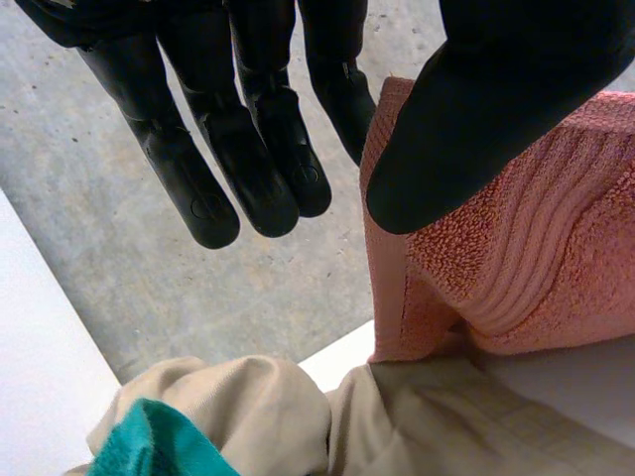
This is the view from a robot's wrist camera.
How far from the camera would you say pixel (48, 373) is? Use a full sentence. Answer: Along the camera's viewing axis, pixel (48, 373) is 43.2 cm out.
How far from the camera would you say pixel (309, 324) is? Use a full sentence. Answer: Along the camera's viewing axis, pixel (309, 324) is 62.8 cm out.
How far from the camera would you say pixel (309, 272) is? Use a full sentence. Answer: Along the camera's viewing axis, pixel (309, 272) is 62.7 cm out.
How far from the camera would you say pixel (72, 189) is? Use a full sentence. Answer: Along the camera's viewing axis, pixel (72, 189) is 57.9 cm out.
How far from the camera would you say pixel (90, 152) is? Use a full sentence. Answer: Along the camera's viewing axis, pixel (90, 152) is 58.1 cm out.
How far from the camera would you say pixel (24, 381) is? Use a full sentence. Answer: Along the camera's viewing axis, pixel (24, 381) is 39.1 cm out.
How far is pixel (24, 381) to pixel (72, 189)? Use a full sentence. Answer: Between pixel (24, 381) and pixel (72, 189), the distance is 29.7 cm.
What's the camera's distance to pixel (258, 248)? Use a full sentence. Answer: The camera sees pixel (258, 248) at a depth of 61.6 cm.
